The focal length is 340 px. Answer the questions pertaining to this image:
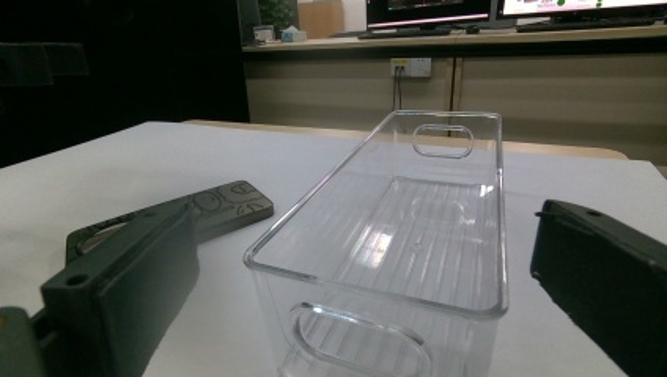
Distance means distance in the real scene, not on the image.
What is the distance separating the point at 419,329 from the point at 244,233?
8.01 inches

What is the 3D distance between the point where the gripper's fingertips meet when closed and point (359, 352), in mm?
102

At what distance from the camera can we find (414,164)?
1.187ft

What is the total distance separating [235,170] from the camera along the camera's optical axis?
1.394 ft

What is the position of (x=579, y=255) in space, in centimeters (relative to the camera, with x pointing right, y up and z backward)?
(5.0, -1.4, -6.9)

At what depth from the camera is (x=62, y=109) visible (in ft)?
3.271

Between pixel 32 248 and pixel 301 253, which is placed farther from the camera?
pixel 32 248

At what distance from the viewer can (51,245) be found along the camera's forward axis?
0.296m

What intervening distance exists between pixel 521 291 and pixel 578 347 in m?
0.042

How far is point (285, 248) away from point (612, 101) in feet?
5.076

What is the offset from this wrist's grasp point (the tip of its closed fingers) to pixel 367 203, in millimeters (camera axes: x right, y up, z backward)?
(20, -7, -174)

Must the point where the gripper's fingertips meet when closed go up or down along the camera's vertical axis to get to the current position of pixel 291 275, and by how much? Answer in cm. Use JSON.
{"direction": "down", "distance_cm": 2.8}

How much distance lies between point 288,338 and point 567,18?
179.5 centimetres

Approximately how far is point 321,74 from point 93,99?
3.060ft

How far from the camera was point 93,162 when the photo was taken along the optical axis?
1.629ft

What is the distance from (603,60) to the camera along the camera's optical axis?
1206 millimetres

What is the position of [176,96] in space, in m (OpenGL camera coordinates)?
(-0.645, 0.377, -1.408)

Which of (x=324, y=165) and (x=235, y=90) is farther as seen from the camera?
(x=235, y=90)

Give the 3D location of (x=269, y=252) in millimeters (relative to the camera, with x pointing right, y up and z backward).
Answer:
(-28, -29, -154)

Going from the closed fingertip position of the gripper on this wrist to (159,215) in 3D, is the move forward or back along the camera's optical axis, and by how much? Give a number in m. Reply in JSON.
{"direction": "back", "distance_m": 0.035}

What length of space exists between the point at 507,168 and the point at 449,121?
102 mm

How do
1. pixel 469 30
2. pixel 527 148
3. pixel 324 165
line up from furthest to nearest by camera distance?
1. pixel 469 30
2. pixel 527 148
3. pixel 324 165

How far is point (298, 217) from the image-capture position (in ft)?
0.574

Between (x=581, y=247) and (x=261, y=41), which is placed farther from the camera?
(x=261, y=41)

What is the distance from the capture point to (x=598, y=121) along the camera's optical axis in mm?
1292

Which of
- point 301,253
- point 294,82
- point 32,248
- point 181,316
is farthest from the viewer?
point 294,82

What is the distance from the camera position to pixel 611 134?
1294 millimetres
